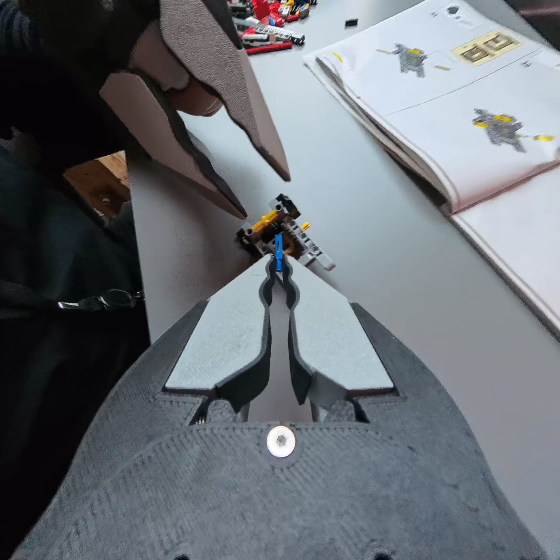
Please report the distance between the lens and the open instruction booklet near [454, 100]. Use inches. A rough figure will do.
9 inches.
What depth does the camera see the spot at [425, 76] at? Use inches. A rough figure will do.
It's 10 inches away.
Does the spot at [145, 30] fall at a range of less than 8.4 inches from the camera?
yes
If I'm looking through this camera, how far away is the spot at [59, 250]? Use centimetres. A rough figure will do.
The depth is 22 centimetres.
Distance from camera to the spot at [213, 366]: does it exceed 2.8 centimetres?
yes
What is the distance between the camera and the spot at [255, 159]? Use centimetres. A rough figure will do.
Maybe 25 centimetres.
